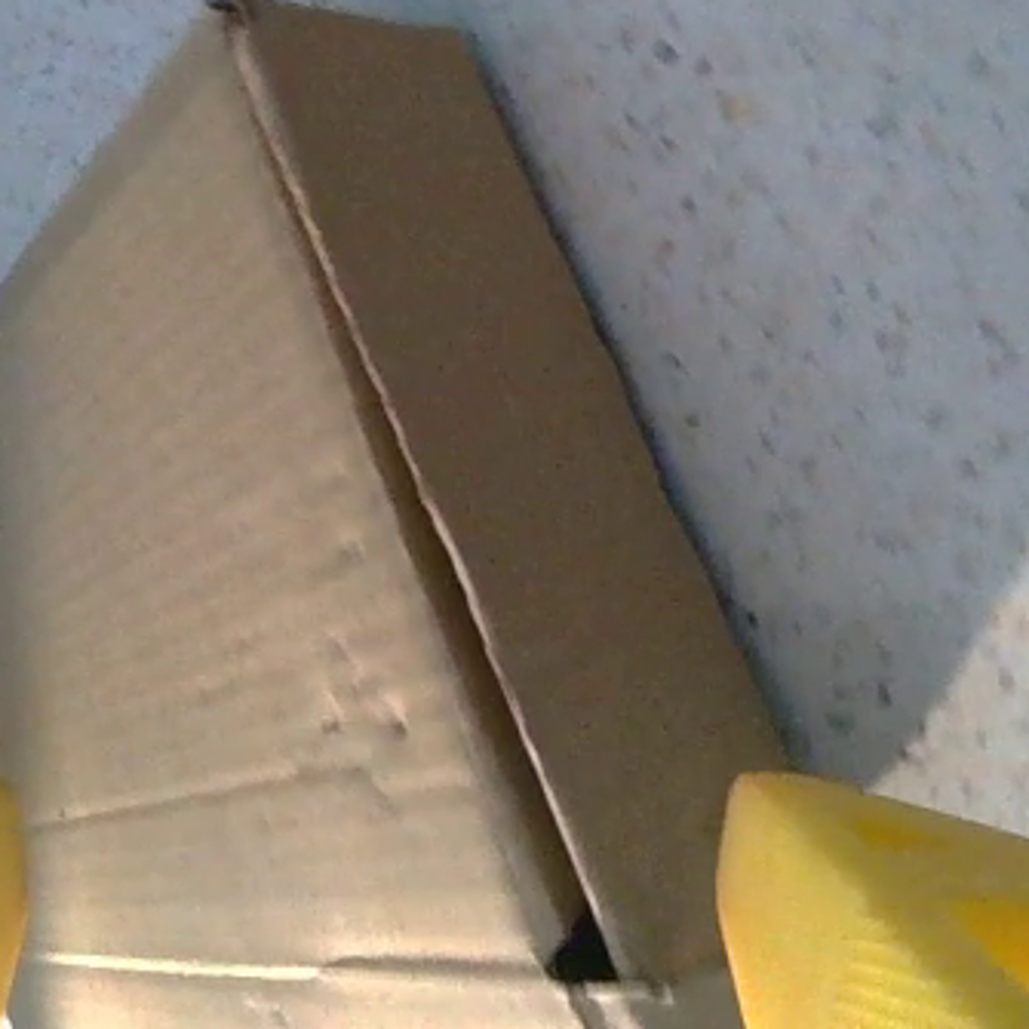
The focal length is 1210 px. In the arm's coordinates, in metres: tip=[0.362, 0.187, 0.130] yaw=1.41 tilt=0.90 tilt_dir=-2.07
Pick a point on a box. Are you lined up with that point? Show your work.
Box: at (195, 532)
Spot straight below the gripper: (1018, 524)
Error right in the image: about -0.115 m
Error up in the image: about -0.015 m
Image right, in the arm's axes = (cos(yaw), sin(yaw)) = (cos(1.41), sin(1.41)) = (0.160, 0.987)
Image up, in the arm's axes = (-sin(yaw), cos(yaw)) = (-0.987, 0.160)
Move = error right * image right + error up * image up = -0.115 * (0.160, 0.987) + (-0.015) * (-0.987, 0.160) = (-0.004, -0.116) m
New position = tip + move = (0.362, 0.187) + (-0.004, -0.116) = (0.358, 0.071) m
Length of the move = sqrt((-0.004)^2 + (-0.116)^2) = 0.116 m
Lined up (within 0.02 m)? 0.116 >= 0.02, so no
